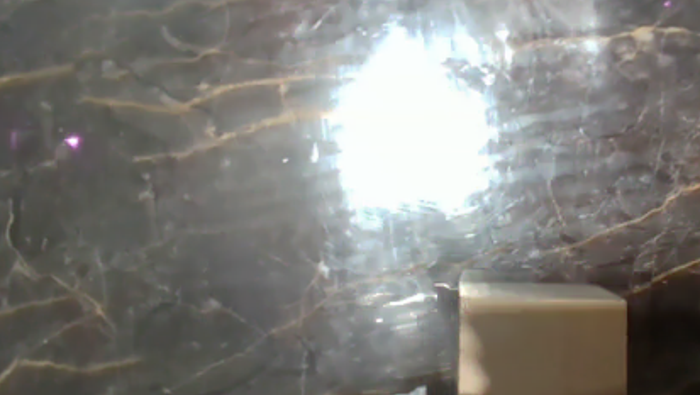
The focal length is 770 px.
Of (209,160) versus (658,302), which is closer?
(658,302)

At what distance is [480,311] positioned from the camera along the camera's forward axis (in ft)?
0.716

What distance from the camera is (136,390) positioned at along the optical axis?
281 millimetres

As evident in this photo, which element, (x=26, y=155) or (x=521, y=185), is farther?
(x=26, y=155)

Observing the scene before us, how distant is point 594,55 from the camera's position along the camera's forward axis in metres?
0.263

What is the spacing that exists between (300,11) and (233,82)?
0.035m

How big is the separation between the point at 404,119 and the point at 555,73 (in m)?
0.055

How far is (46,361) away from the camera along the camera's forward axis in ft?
0.937

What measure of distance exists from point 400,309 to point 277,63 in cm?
9.7

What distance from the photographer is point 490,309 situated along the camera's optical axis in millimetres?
218

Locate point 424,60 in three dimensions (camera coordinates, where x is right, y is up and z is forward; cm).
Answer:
(2.6, 4.8, 27.1)

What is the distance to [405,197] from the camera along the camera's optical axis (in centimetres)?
27.0

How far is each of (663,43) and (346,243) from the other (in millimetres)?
131

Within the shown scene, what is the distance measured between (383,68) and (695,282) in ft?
0.435

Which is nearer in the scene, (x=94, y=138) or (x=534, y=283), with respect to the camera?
(x=534, y=283)

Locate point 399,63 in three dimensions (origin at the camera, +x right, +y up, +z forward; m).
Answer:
(0.017, 0.047, 0.272)

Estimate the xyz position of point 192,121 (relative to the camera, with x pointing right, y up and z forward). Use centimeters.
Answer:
(-5.5, 2.7, 28.0)

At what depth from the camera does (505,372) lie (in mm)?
217

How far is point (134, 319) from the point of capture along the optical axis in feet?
0.925

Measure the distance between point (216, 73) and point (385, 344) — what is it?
0.370 feet

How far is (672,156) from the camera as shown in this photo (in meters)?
0.258
